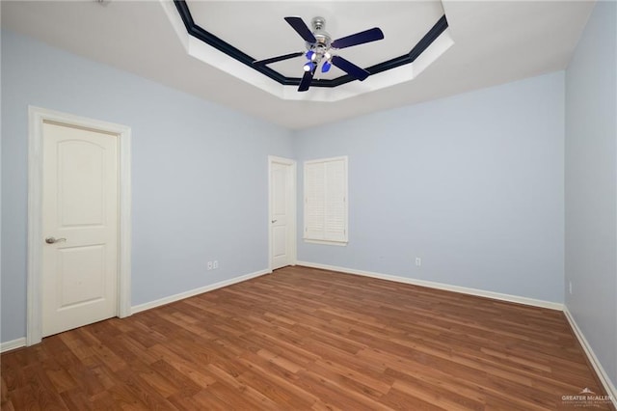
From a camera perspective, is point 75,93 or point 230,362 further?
point 75,93

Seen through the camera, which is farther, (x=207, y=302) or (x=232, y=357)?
(x=207, y=302)

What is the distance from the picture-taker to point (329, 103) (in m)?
4.14

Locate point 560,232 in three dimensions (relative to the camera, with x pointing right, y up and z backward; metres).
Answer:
(3.03, -0.32, -3.11)

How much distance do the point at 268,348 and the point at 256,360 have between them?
0.19 m

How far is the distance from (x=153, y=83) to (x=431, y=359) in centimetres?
434

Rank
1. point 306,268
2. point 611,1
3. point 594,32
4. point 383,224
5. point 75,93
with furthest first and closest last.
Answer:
point 306,268, point 383,224, point 75,93, point 594,32, point 611,1

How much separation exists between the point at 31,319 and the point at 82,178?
4.67 feet

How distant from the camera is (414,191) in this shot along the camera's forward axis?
4168 millimetres

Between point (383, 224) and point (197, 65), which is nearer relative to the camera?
point (197, 65)

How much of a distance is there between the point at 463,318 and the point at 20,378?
403 cm

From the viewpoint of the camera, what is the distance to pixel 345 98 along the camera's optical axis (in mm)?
3959

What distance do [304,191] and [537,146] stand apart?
374cm

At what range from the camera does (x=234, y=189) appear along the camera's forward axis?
14.4ft

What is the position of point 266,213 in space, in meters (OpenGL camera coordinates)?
(-0.81, -0.16, -4.96)

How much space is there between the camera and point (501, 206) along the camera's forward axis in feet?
11.3

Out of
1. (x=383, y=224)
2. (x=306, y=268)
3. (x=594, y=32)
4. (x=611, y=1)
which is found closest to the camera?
(x=611, y=1)

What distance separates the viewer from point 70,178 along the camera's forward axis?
2.73 m

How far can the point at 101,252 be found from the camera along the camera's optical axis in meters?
2.96

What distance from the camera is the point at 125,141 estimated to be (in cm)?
309

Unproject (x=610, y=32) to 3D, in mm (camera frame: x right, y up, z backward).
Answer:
(2116, 1211, -1811)

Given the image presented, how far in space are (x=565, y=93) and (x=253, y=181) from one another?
4459mm

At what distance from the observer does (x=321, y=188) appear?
526 centimetres
